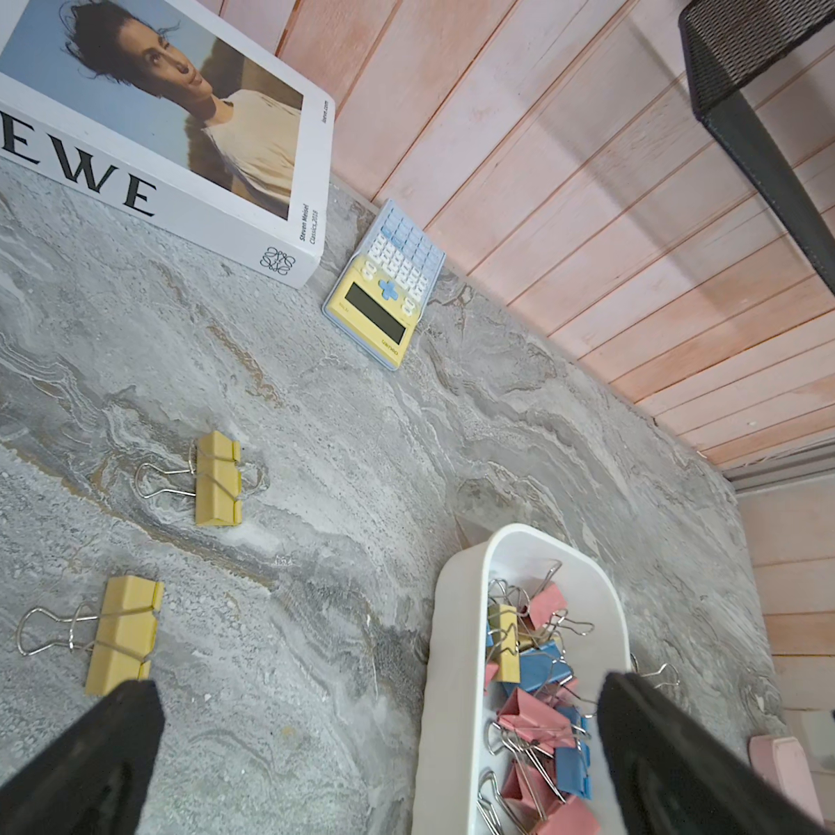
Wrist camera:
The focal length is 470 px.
> Which side would I find the white storage box at (518, 552) on relative to my fingers, left or right?
To line up with the white storage box at (518, 552), the gripper must shift right.
> Does the unloaded yellow binder clip at (120, 650) lie closer than 0.4m to the tips of the claw? Reply YES or NO.
YES.
> How far ahead of your fingertips is the white storage box at (518, 552), counting only the way the gripper faces (m)?
The approach-axis offset between the TCP and the white storage box at (518, 552) is 0.223m.
